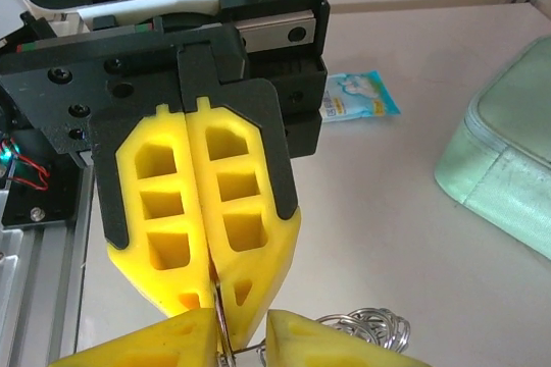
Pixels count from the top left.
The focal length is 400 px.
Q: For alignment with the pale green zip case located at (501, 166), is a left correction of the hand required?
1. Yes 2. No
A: 2
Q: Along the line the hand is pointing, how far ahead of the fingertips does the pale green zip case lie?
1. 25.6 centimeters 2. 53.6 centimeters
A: 1
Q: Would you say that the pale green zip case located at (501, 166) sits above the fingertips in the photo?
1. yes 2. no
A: 1
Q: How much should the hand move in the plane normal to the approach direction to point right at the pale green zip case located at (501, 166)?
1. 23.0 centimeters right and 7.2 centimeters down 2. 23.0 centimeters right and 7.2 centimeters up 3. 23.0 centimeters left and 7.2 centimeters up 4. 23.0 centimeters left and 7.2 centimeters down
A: 1
